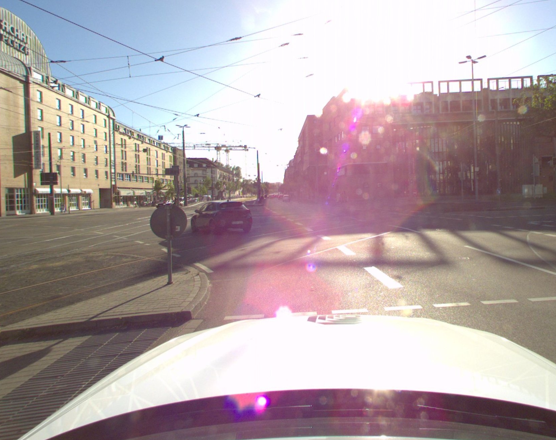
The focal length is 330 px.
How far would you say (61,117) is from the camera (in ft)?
201

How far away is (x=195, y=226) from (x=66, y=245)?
4.78m

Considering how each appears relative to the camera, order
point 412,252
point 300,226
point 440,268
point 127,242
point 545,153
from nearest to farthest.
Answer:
point 440,268
point 412,252
point 127,242
point 300,226
point 545,153

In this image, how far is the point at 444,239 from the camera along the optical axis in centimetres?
926

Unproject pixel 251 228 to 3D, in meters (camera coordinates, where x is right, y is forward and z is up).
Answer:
(-1.03, 14.77, -0.32)

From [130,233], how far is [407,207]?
19.9 meters

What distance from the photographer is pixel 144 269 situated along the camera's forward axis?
8413 mm

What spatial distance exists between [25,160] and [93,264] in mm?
54768

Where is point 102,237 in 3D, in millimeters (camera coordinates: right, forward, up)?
(-7476, 15922, -704)

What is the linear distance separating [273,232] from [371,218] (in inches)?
276

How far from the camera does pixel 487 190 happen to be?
47.7 meters

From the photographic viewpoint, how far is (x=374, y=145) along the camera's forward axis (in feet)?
177

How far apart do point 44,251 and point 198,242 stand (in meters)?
4.99

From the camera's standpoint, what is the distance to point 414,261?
6.84 meters

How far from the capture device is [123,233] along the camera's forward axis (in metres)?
17.9

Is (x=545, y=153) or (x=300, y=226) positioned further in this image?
(x=545, y=153)

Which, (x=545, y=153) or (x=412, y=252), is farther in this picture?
(x=545, y=153)

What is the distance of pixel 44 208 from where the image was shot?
57.7 metres

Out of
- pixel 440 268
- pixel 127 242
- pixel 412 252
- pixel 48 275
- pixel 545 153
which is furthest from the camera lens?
pixel 545 153

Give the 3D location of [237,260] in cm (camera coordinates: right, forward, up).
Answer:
(-89, 831, -95)

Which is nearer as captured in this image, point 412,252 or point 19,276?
point 412,252

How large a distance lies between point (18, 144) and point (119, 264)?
179 ft

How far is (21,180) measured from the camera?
173ft
